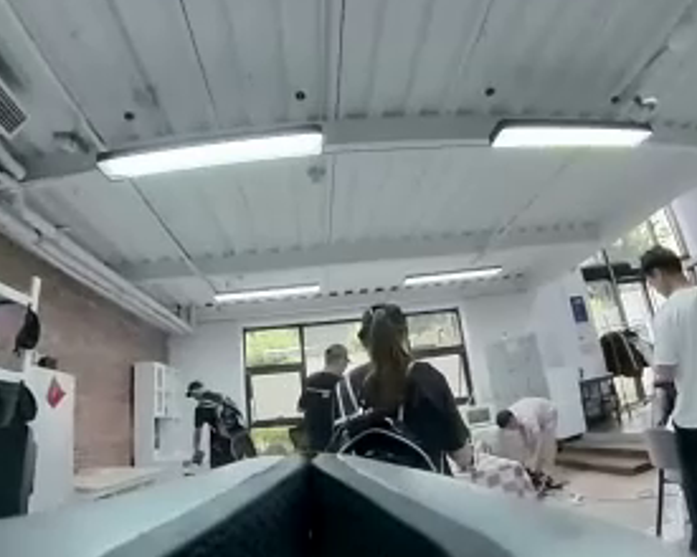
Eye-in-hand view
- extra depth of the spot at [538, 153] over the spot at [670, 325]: 1.31 m
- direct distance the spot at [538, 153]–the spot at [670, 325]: 1.79 m
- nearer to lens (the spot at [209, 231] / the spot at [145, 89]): the spot at [145, 89]
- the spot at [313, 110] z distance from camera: 2.22 m
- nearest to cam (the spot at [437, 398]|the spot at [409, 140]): the spot at [437, 398]
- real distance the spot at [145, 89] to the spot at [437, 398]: 2.10 m
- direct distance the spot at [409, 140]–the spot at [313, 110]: 0.61 m
